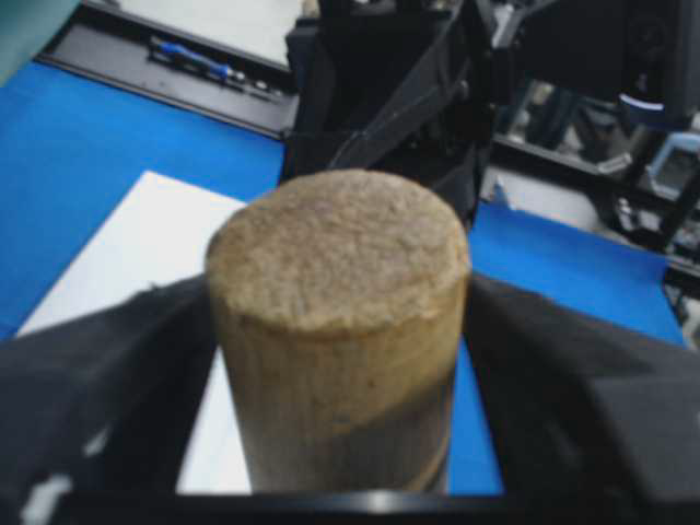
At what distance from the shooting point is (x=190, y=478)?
365 millimetres

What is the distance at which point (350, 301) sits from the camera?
0.099 meters

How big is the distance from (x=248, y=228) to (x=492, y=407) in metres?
0.060

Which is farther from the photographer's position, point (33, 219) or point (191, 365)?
point (33, 219)

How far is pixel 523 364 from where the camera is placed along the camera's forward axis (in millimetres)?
116

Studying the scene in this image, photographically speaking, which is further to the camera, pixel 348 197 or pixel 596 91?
pixel 596 91

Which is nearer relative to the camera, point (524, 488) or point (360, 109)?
point (524, 488)

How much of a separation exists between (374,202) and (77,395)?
0.055m

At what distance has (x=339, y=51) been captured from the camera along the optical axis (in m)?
0.252

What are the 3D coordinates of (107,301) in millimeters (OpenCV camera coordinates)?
(-156, 28, 471)

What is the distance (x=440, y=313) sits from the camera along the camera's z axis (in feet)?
0.335

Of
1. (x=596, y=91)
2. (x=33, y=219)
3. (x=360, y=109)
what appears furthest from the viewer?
(x=33, y=219)

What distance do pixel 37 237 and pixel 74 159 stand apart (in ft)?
0.368

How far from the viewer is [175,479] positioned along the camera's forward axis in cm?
12.9

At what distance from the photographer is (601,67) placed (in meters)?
0.286

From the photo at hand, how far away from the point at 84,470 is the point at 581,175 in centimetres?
83.2

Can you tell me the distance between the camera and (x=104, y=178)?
0.580 metres

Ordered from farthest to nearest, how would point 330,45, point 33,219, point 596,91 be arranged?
point 33,219, point 596,91, point 330,45

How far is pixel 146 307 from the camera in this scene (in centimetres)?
12.7

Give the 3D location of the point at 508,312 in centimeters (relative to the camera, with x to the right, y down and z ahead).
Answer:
(3.0, 0.9, 12.4)

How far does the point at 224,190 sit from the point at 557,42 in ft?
1.250

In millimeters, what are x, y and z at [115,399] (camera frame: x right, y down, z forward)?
(-32, 20, 101)
